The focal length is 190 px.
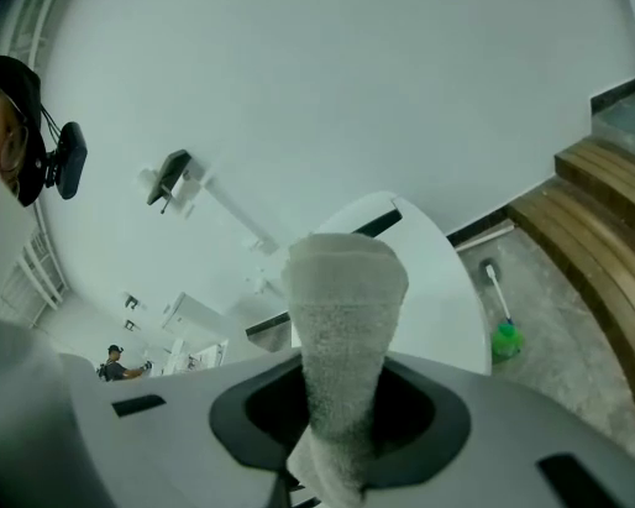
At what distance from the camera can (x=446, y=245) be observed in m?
0.290

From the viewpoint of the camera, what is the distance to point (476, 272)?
607 millimetres

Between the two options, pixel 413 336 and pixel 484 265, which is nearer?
pixel 413 336

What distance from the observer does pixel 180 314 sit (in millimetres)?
795

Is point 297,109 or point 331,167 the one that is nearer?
point 297,109

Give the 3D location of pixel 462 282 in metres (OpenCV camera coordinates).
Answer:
(0.225, 0.044, 0.238)

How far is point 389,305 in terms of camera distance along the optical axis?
0.071m

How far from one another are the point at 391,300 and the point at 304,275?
1.49 inches

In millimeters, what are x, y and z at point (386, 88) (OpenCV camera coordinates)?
(190, -504, 433)

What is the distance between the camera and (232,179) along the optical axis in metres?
0.687

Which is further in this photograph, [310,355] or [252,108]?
[252,108]

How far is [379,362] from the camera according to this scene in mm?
72

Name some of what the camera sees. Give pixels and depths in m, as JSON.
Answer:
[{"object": "cloth", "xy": [342, 318], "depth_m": 0.071}]

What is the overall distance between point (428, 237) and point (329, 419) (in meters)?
0.349

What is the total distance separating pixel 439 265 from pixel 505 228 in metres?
0.723

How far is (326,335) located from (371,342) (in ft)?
0.061

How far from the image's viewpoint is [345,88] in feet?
1.485

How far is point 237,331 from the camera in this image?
0.977m
